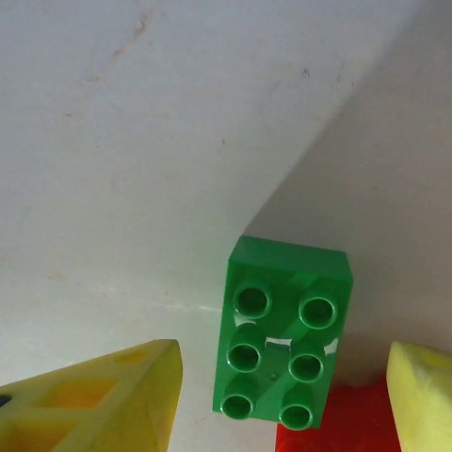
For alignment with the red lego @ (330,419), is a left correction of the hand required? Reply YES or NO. NO
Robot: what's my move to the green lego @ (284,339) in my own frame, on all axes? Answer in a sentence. 0.0 cm to the left, 0.3 cm up and 0.3 cm forward to get there.
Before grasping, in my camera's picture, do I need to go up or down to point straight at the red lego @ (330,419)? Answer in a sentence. Camera frame says down.
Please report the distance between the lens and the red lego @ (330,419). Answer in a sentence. The camera is 10.8 cm from the red lego @ (330,419).
